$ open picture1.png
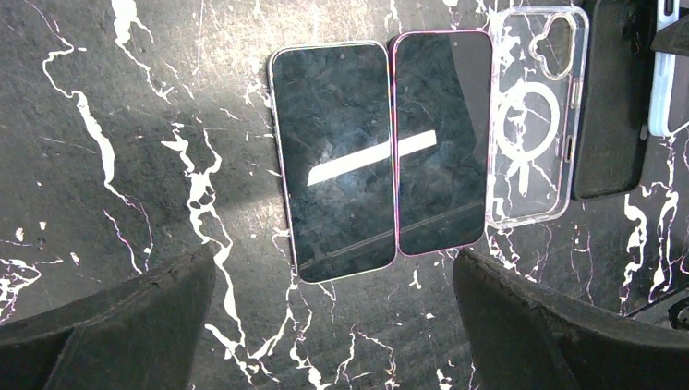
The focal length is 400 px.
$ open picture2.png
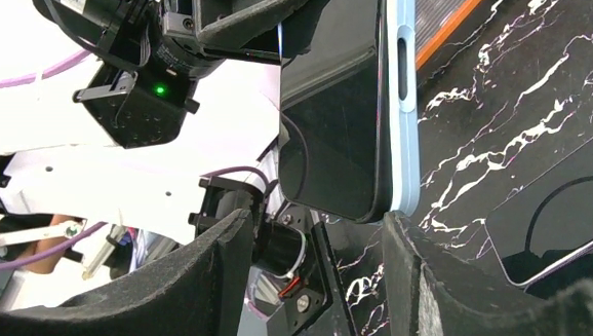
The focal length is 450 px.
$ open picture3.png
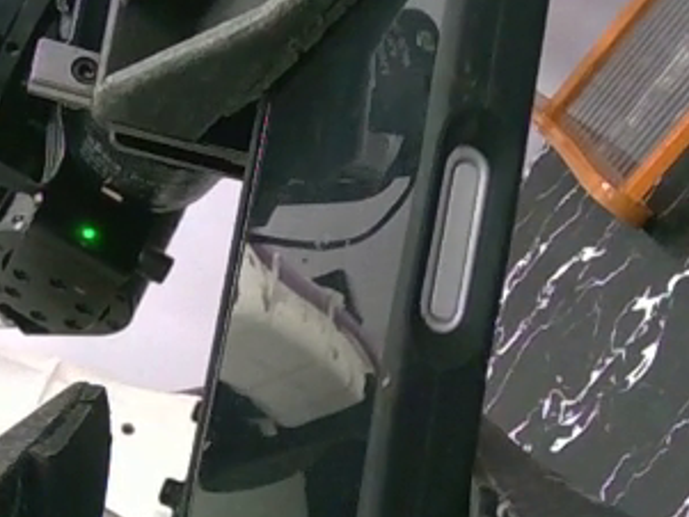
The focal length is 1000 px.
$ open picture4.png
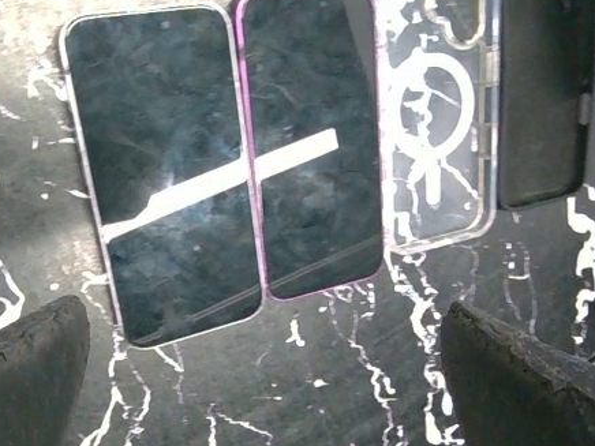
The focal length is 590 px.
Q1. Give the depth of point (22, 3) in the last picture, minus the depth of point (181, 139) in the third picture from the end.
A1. -55.6 centimeters

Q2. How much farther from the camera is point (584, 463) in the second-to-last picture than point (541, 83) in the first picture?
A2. 18.9 centimeters

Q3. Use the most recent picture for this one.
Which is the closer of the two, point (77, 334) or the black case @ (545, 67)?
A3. point (77, 334)

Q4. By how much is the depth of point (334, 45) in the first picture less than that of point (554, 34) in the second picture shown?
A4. 15.9 centimeters

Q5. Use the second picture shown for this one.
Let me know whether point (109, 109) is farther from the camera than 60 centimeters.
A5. no

